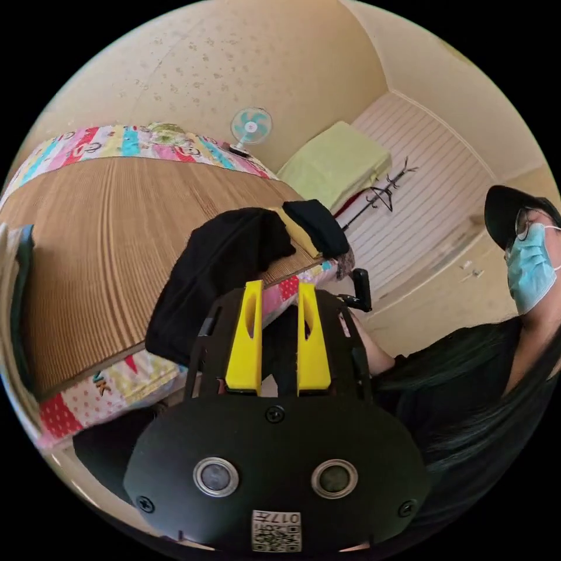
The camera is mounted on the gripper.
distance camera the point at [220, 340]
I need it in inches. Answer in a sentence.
The point at [220, 340] lies at roughly 3.0 in from the camera.
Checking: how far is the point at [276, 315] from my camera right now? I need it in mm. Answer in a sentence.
Looking through the camera, the point at [276, 315] is about 423 mm away.
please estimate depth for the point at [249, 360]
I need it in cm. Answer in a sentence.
The camera is separated from the point at [249, 360] by 6.9 cm.
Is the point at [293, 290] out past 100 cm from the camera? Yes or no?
no
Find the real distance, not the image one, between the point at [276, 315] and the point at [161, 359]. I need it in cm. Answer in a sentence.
Measured point to point, the point at [276, 315] and the point at [161, 359] are 28.5 cm apart.
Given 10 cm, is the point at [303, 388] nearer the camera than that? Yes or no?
yes
